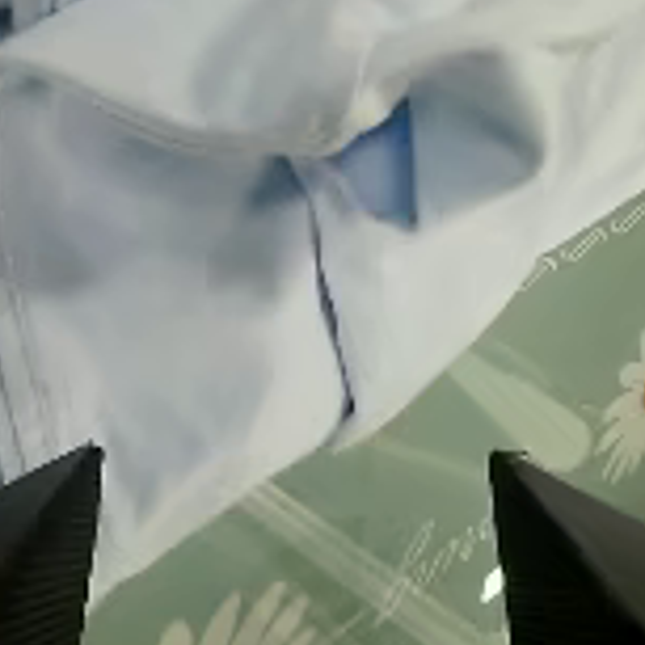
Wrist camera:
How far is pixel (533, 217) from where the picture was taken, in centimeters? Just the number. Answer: 34
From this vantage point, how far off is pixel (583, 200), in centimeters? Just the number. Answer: 36
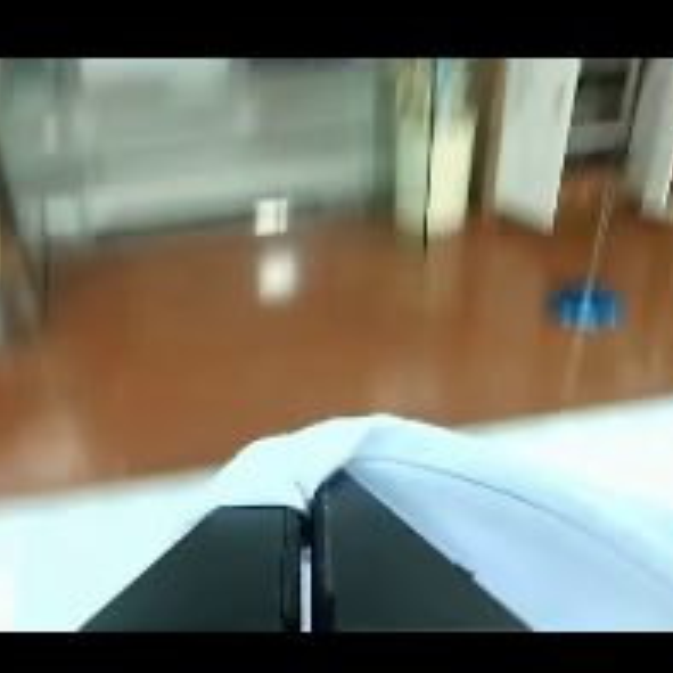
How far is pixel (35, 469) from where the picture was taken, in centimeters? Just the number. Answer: 99
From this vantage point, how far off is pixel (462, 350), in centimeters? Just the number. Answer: 116
